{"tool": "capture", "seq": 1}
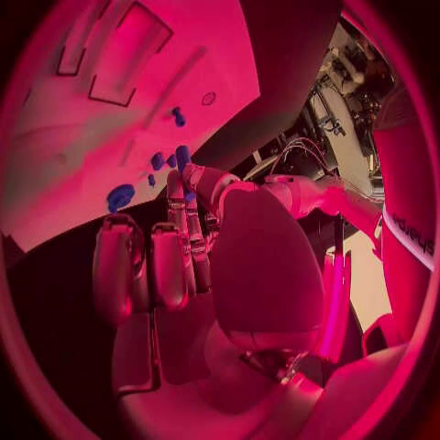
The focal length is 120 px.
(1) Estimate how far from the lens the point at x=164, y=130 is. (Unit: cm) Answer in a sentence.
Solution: By my estimate, the point at x=164, y=130 is 15.7 cm from the camera.
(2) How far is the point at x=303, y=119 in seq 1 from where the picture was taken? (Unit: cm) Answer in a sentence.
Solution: The point at x=303, y=119 in seq 1 has a depth from the camera of 42.0 cm.
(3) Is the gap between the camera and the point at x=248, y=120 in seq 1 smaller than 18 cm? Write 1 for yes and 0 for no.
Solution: 0
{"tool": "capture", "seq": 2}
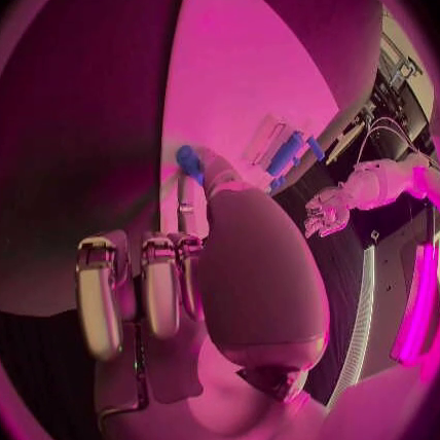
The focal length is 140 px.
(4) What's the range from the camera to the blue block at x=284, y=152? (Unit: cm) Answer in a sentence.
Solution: Measured from the camera, the blue block at x=284, y=152 is 17.0 cm away.
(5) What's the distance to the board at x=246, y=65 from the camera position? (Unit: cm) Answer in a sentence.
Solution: The board at x=246, y=65 appears at a camera distance of 7.5 cm.
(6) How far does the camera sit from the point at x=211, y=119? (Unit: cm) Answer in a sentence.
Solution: Along the camera's viewing axis, the point at x=211, y=119 is 10.0 cm out.
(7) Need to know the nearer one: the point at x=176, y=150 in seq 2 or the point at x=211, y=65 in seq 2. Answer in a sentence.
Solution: Of the point at x=176, y=150 in seq 2 and the point at x=211, y=65 in seq 2, nearest the camera position is the point at x=211, y=65 in seq 2.
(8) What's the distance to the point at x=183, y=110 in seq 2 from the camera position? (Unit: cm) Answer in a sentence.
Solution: The point at x=183, y=110 in seq 2 has a depth from the camera of 8.1 cm.
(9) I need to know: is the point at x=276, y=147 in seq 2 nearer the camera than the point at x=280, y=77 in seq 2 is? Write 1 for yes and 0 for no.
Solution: 0
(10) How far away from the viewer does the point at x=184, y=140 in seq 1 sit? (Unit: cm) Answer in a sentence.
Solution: Seen from the camera, the point at x=184, y=140 in seq 1 lies at a depth of 21.1 cm.
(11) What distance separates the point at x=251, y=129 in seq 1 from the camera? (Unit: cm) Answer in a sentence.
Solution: The range from the camera to the point at x=251, y=129 in seq 1 is 34.3 cm.
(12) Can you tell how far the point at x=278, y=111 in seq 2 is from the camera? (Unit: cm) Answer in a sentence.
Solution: The estimated depth of the point at x=278, y=111 in seq 2 from the camera is 13.5 cm.
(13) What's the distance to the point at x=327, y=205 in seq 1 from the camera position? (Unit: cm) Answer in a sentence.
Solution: Along the camera's viewing axis, the point at x=327, y=205 in seq 1 is 35.5 cm out.
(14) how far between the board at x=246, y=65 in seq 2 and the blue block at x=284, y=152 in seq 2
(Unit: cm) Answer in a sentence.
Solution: The distance separating the board at x=246, y=65 in seq 2 and the blue block at x=284, y=152 in seq 2 is roughly 11.7 cm.
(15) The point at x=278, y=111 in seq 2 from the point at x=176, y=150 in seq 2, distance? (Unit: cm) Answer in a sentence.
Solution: In the real scene, the point at x=278, y=111 in seq 2 and the point at x=176, y=150 in seq 2 are separated by 12.3 cm, point to point.
